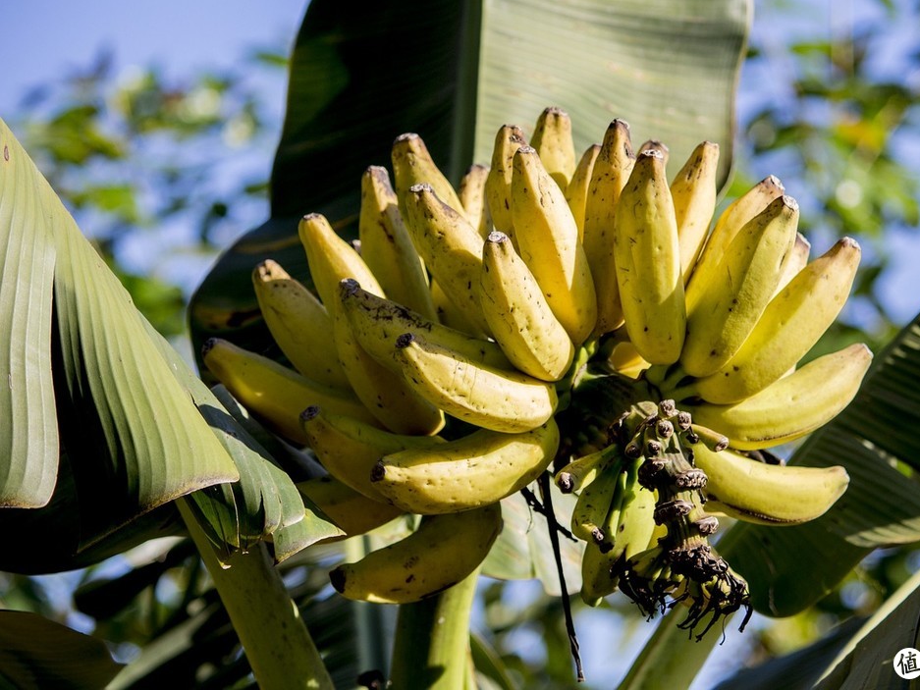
Operator: Verify: width of the banana bunch > 77 cm? (Y/N)
Robot: N.
Operator: Verify: width of the banana located at (x=649, y=262) > 6 cm? (Y/N)
Robot: N.
Operator: What's the length of the vector from the banana located at (x=649, y=262) to the banana bunch located at (x=521, y=345), in centimeters?
Robot: About 9.1 cm.
Operator: From the camera, how far is the banana bunch, in centimeters?
Robot: About 97.0 cm.
Operator: How far is the banana located at (x=649, y=262) from me, looking through this camera, in centimeters?
Robot: About 98.0 cm.
